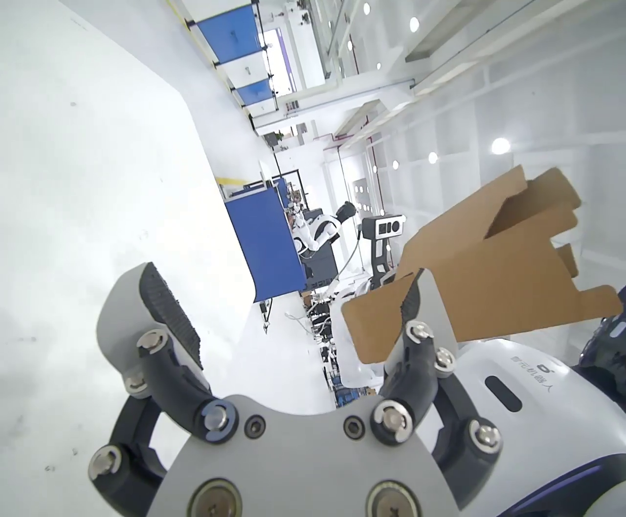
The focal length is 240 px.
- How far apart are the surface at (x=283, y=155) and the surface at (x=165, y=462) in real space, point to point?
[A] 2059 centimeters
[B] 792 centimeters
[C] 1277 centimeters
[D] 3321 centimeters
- [B]
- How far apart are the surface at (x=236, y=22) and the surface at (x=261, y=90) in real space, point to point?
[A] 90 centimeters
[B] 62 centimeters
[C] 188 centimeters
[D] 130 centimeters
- [C]
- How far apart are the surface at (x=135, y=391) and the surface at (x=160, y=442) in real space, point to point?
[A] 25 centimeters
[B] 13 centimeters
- [A]
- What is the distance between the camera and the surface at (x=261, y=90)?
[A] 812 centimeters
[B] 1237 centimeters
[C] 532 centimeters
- [C]
